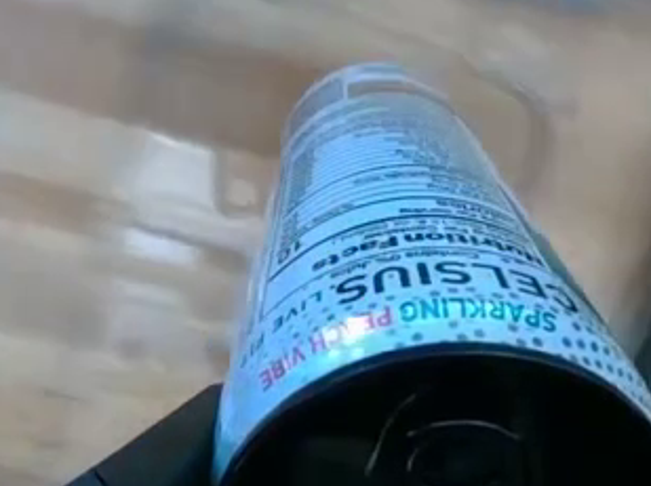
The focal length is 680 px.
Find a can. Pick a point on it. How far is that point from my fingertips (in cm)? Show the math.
Where the fingertips would meet: at (425, 408), depth ≈ 10.9 cm
Can: at (439, 457), depth ≈ 7.8 cm
Forward = object depth - fingertip depth = 7.8 - 10.9 = -3.1 cm
Right of the fingertips ≈ -0.1 cm
Down from the fingertips ≈ 0.0 cm
Straight-line distance = √(forward² + right² + down²) = √((-3.1)² + (-0.1)² + 0.0²) = 3.1 cm
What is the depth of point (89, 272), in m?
0.249
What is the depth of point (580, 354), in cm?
7.5
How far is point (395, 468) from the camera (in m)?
0.078
